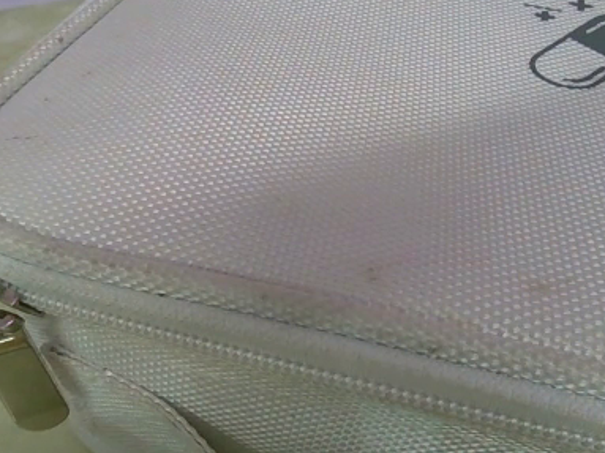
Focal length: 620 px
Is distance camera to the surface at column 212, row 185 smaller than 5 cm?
No.

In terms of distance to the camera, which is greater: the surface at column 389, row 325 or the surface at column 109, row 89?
The surface at column 109, row 89.

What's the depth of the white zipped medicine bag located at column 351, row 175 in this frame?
11.0 cm.

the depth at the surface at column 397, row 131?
12.0 cm.

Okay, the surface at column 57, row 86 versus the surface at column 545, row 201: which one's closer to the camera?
The surface at column 545, row 201.

